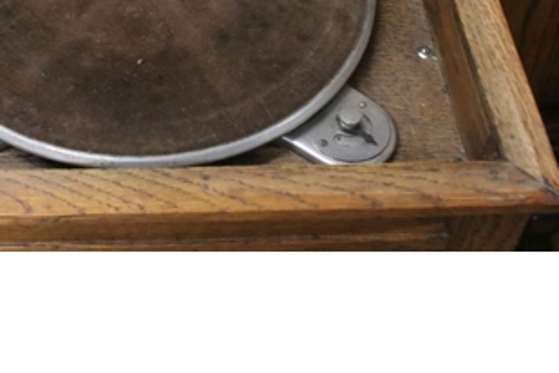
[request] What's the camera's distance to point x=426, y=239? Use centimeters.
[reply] 109.2 cm.
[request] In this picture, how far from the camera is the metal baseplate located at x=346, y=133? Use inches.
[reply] 44.5 in.
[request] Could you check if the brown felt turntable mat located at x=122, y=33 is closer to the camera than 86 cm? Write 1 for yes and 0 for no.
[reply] 0
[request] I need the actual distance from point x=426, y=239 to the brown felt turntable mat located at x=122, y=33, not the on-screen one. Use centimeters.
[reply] 22.3 cm.
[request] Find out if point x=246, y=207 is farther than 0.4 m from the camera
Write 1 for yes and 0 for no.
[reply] 1
